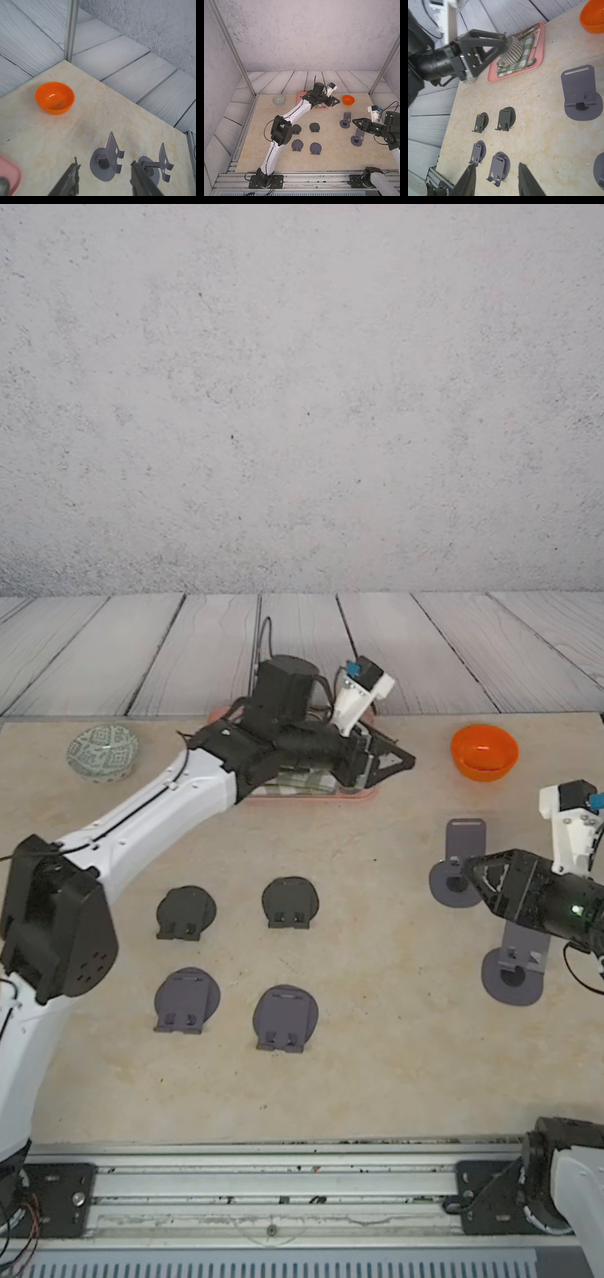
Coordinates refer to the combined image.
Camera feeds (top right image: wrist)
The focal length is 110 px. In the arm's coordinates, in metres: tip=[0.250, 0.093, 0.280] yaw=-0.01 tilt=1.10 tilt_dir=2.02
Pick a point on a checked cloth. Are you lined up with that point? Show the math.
Checked cloth: pixel (512, 70)
Going straight down, the gripper lands at: (567, 165)
Offset right in the picture: about -0.131 m
Offset up in the picture: about 0.352 m
Picture right, in the arm's axes = (cos(yaw), sin(yaw)) = (cos(-0.01), sin(-0.01)) = (1.000, -0.010)
Picture up, in the arm's axes = (-sin(yaw), cos(yaw)) = (0.010, 1.000)
Move = offset right * picture right + offset up * picture up = -0.131 * (1.000, -0.010) + 0.352 * (0.010, 1.000) = (-0.127, 0.353) m
Goal = tip + move = (0.250, 0.093) + (-0.127, 0.353) = (0.123, 0.446) m
Distance to move = sqrt((-0.127)^2 + 0.353^2) = 0.375 m
Lined up (within 0.02 m)? 0.375 >= 0.02, so no
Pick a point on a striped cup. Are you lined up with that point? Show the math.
Striped cup: pixel (512, 50)
Going straight down, the gripper lands at: (567, 165)
Offset right in the picture: about -0.086 m
Offset up in the picture: about 0.377 m
Picture right, in the arm's axes = (cos(yaw), sin(yaw)) = (cos(-0.01), sin(-0.01)) = (1.000, -0.010)
Picture up, in the arm's axes = (-sin(yaw), cos(yaw)) = (0.010, 1.000)
Move = offset right * picture right + offset up * picture up = -0.086 * (1.000, -0.010) + 0.377 * (0.010, 1.000) = (-0.082, 0.378) m
Goal = tip + move = (0.250, 0.093) + (-0.082, 0.378) = (0.168, 0.471) m
Distance to move = sqrt((-0.082)^2 + 0.378^2) = 0.387 m
Lined up (within 0.02 m)? 0.387 >= 0.02, so no
